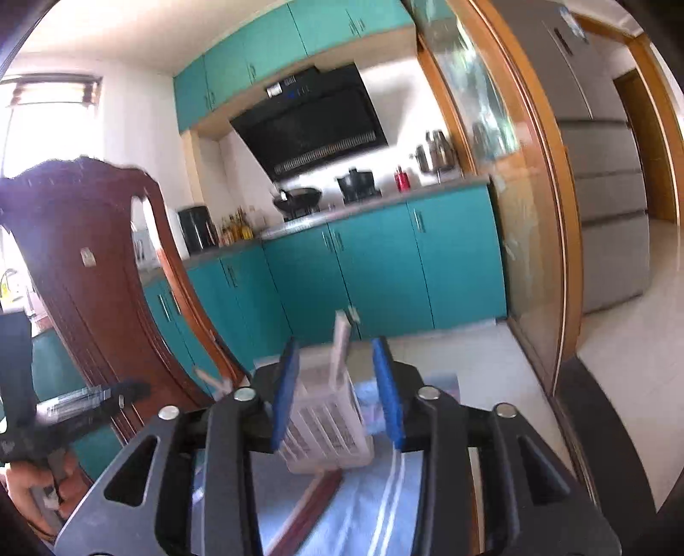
Q: Where along the depth axis is pixel [504, 400], counting from the camera in centimetres? Number only.
A: 77
Q: Tell me the distance between pixel [504, 400] and pixel [294, 293]. In centimetres, please. Number only.
A: 122
Q: Estimate the distance that separates pixel [262, 311] and pixel [257, 488]. In centimetres, please. Number only.
A: 115
Q: How far from the camera would you say pixel [262, 311] is in centimetres? Number only.
A: 139
Q: Let me know the depth of pixel [257, 488]. In centimetres, please. Number only.
A: 29
Q: Along the viewing direction, how far away is pixel [298, 96] in centimetres? Number only.
A: 133
Q: What's the distance between pixel [298, 96] and pixel [303, 258] in centimetres? Number only.
A: 101
